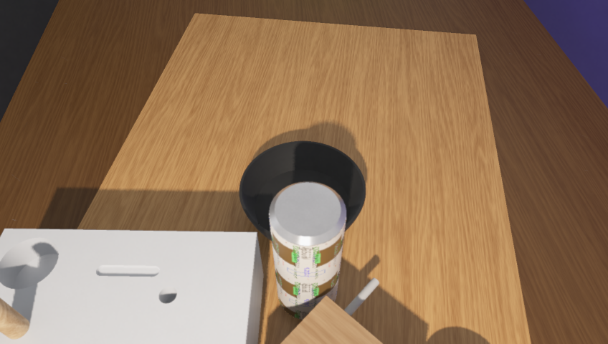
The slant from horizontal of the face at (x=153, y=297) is 0°.
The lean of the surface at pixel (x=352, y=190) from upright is 20°.
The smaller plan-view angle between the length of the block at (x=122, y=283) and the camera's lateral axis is 1°.
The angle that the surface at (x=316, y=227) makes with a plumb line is 90°.
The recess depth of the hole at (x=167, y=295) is 1.7cm.
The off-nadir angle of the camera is 40°.
